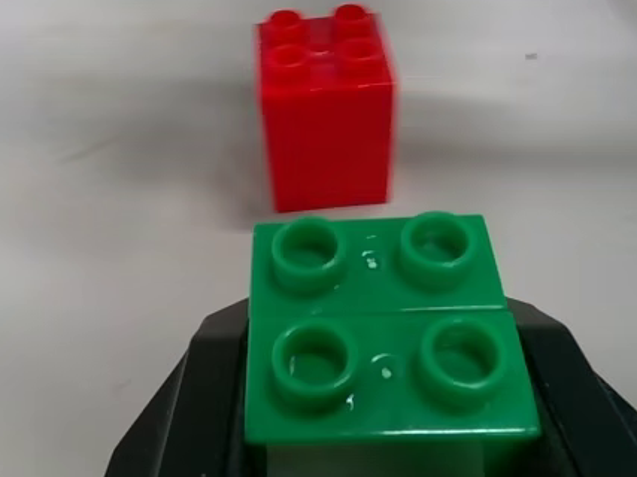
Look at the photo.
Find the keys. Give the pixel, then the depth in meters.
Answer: no keys in view
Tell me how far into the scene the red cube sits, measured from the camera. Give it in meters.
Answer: 0.135
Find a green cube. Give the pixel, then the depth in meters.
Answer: (390, 358), 0.067 m
